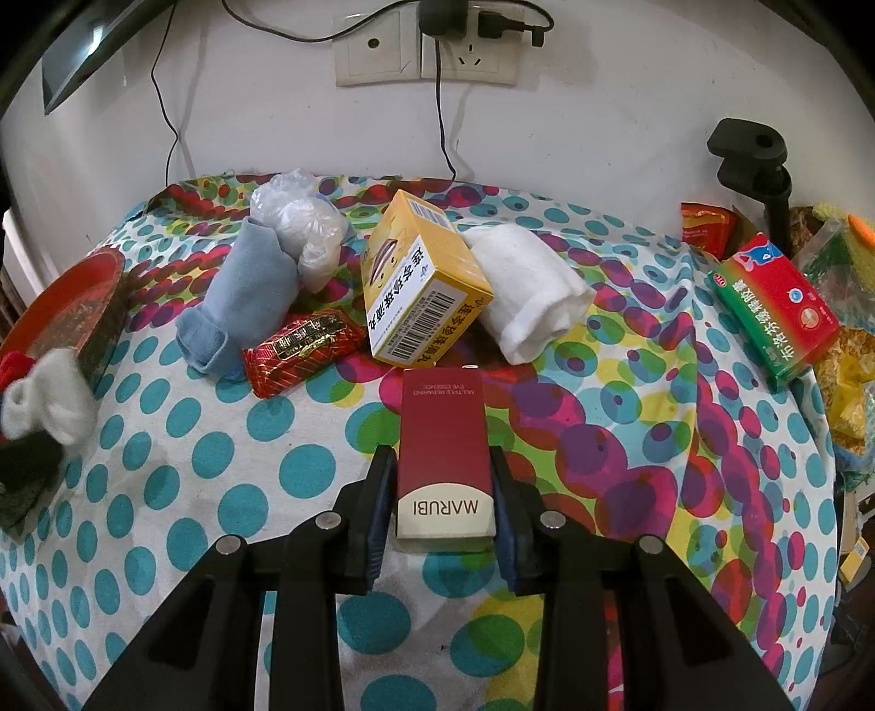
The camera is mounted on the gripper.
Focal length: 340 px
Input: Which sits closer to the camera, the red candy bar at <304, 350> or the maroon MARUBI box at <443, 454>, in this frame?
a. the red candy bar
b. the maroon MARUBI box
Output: b. the maroon MARUBI box
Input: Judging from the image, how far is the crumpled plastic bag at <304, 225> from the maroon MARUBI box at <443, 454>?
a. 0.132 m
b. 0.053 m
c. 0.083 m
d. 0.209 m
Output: a. 0.132 m
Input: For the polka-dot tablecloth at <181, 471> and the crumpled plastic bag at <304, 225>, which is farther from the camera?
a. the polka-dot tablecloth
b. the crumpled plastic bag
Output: b. the crumpled plastic bag
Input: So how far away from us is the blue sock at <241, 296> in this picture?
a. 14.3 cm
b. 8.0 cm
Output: a. 14.3 cm
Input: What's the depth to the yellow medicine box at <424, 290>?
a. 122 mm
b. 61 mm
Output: a. 122 mm
